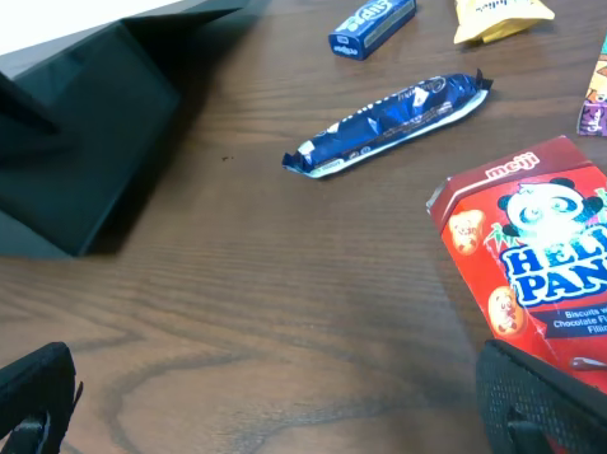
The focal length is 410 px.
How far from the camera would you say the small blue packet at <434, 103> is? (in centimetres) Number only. 27.4
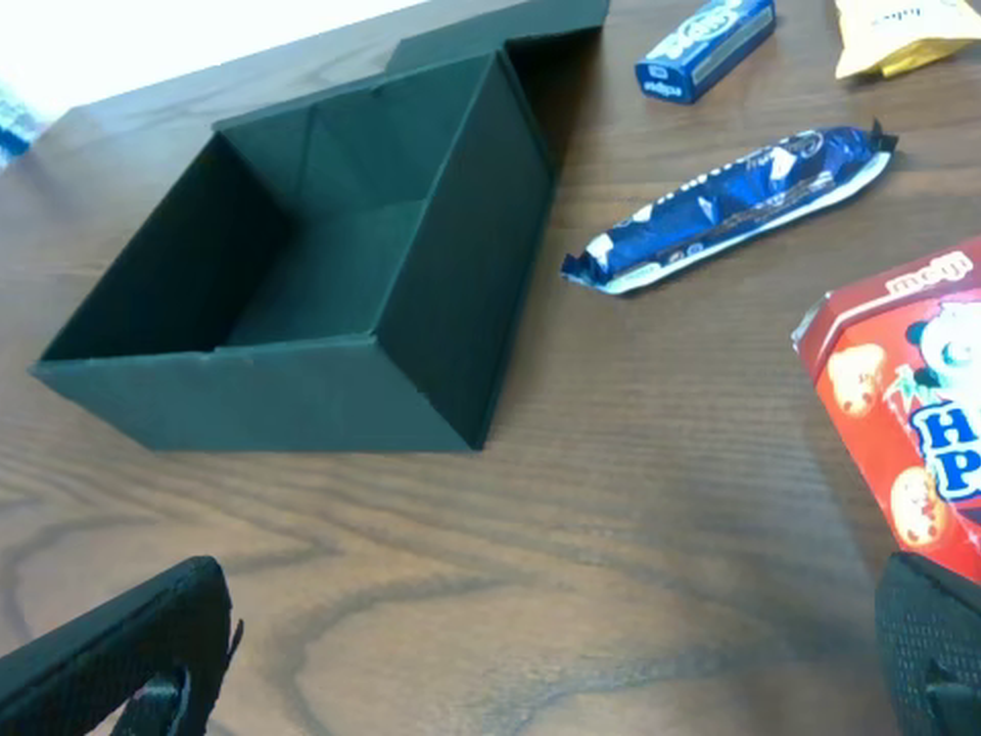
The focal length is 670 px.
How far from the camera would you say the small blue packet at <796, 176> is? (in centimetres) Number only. 27.6
